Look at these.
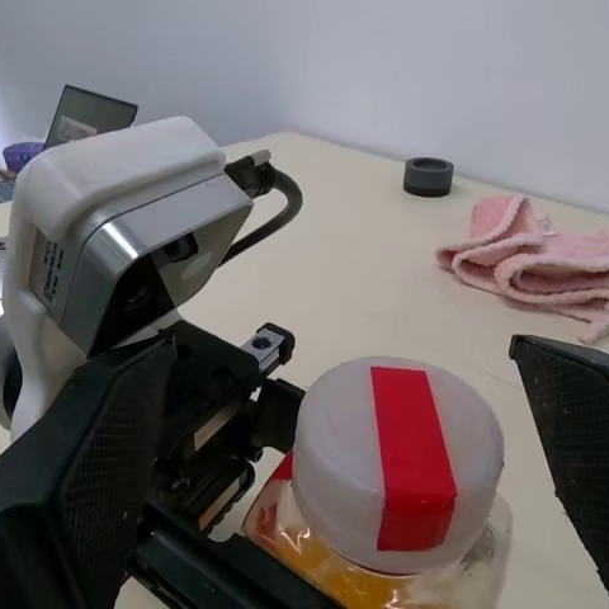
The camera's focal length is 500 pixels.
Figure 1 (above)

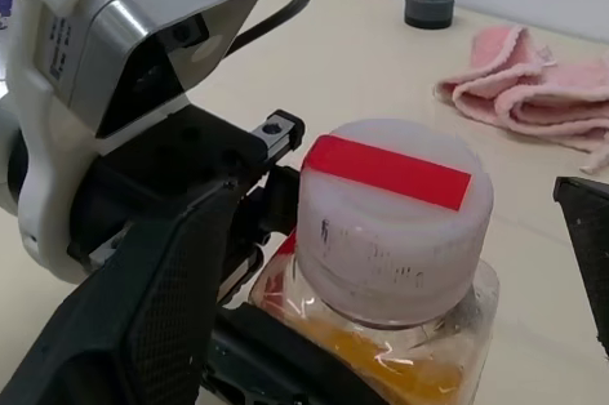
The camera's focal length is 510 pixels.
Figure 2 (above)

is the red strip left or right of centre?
Right.
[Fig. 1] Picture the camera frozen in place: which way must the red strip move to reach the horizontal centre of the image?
Left.
